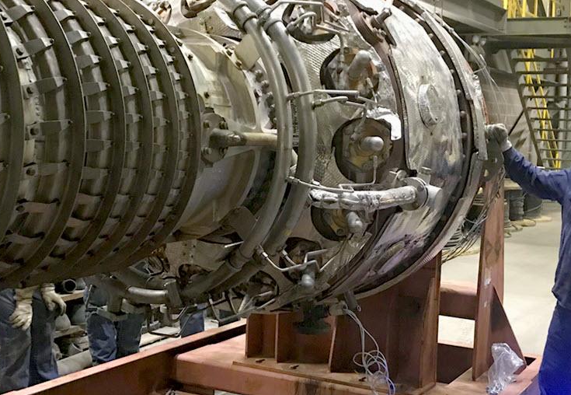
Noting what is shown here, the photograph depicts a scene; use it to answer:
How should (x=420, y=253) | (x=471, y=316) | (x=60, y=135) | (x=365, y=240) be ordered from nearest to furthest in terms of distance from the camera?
(x=60, y=135) < (x=365, y=240) < (x=420, y=253) < (x=471, y=316)

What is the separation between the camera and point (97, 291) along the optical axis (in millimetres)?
3991

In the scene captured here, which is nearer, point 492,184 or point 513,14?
point 492,184

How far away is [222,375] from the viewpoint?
3.59 metres

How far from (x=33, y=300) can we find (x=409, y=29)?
2.33 metres

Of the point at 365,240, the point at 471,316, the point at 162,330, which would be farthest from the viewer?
the point at 162,330

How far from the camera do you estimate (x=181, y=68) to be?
1.93m

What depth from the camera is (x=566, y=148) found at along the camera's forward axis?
10.8 meters

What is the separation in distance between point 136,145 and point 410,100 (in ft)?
3.46

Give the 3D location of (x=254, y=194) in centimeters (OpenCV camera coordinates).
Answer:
(-9, -1, 220)

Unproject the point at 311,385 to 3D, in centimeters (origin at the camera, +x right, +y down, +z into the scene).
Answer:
(12, 83, 337)

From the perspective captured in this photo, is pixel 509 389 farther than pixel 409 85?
Yes

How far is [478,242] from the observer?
9169mm

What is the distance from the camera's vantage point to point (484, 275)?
3.28 meters

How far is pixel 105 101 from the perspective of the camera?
1.70 m

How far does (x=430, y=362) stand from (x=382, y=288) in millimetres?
447

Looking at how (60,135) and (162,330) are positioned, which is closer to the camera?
(60,135)

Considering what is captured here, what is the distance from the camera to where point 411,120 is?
2.46 meters

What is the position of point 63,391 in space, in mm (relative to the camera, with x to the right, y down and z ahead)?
(-873, 767, 3103)

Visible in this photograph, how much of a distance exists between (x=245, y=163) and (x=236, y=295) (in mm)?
455

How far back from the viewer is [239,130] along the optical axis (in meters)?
2.07

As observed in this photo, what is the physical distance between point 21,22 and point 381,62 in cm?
122

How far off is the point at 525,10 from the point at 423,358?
26.8ft
